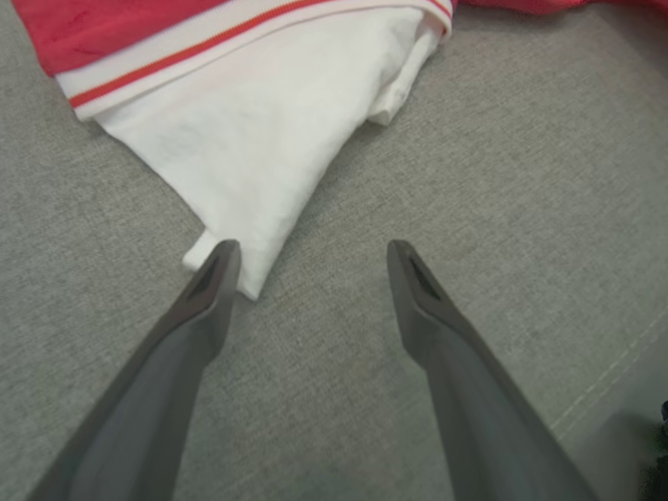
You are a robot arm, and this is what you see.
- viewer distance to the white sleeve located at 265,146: 11 cm.
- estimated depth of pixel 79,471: 5 cm.
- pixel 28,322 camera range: 10 cm.
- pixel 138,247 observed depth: 11 cm.
